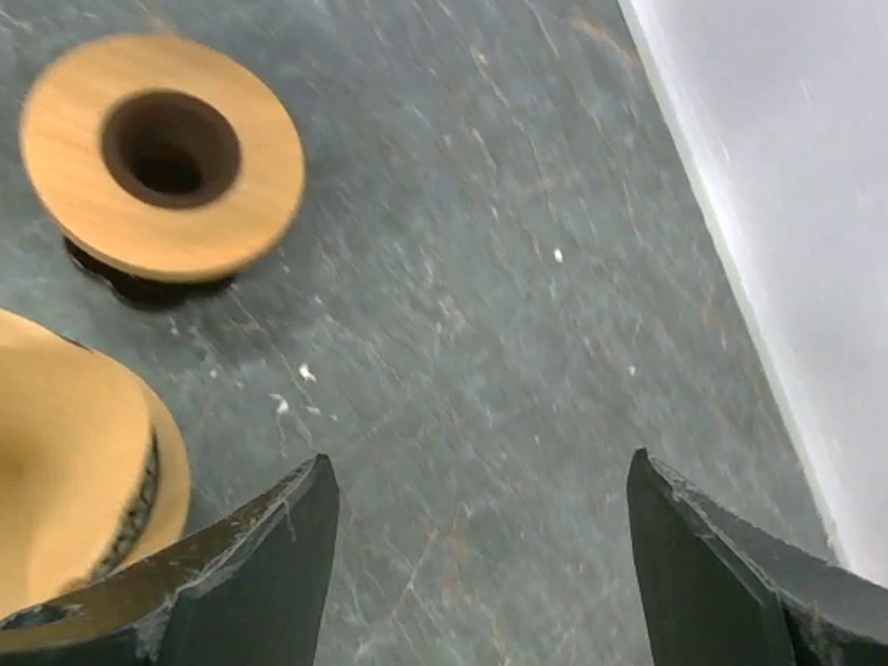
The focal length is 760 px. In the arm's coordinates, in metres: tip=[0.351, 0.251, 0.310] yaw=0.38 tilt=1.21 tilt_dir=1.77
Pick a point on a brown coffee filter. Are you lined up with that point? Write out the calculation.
Brown coffee filter: at (162, 148)
Spot straight below the gripper: (244, 557)
Offset right in the image ≈ -0.067 m
Offset up in the image ≈ 0.183 m
Image right, in the arm's axes = (cos(yaw), sin(yaw)) = (cos(0.38), sin(0.38)) = (0.929, 0.371)
Image up, in the arm's axes = (-sin(yaw), cos(yaw)) = (-0.371, 0.929)
Move = offset right · image right + offset up · image up = -0.067 · (0.929, 0.371) + 0.183 · (-0.371, 0.929) = (-0.130, 0.145) m
Goal = tip + move = (0.351, 0.251) + (-0.130, 0.145) = (0.221, 0.396) m
Length of the move = √((-0.130)² + 0.145²) = 0.195 m
Lined up (within 0.02 m)? 0.195 ≥ 0.02, so no
